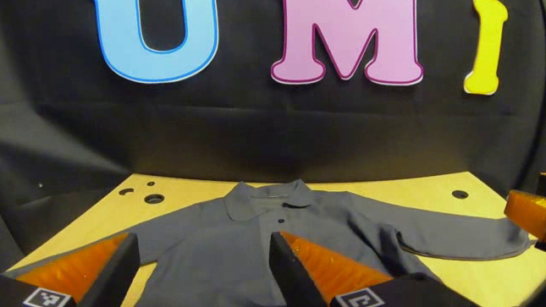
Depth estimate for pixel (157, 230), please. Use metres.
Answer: About 0.519 m from the camera.
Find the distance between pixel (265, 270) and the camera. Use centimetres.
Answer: Depth: 43.5 cm.
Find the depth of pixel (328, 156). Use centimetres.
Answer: Roughly 68.3 cm from the viewpoint.
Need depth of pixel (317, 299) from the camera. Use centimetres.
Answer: 9.4 cm or so.
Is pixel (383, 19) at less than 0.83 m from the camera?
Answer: Yes
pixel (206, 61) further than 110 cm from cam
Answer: No
